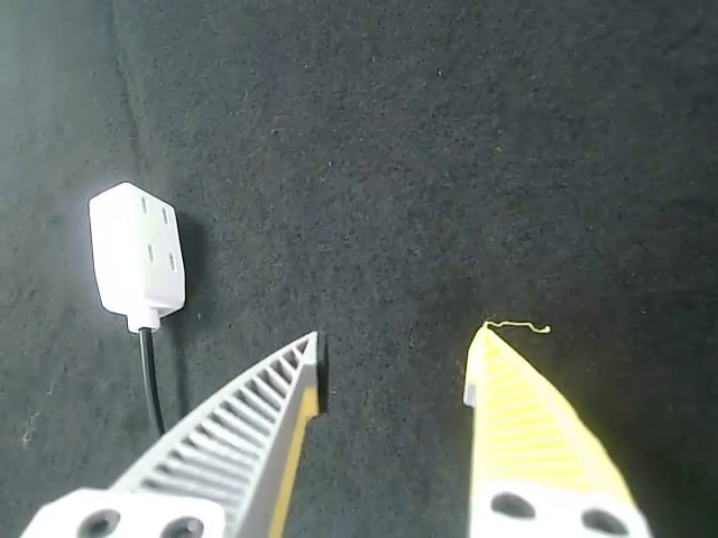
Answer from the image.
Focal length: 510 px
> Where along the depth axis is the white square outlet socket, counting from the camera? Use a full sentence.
The distance between the lens and the white square outlet socket is 194 millimeters.
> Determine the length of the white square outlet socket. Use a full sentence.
The span of the white square outlet socket along its longest direction is 58 millimeters.
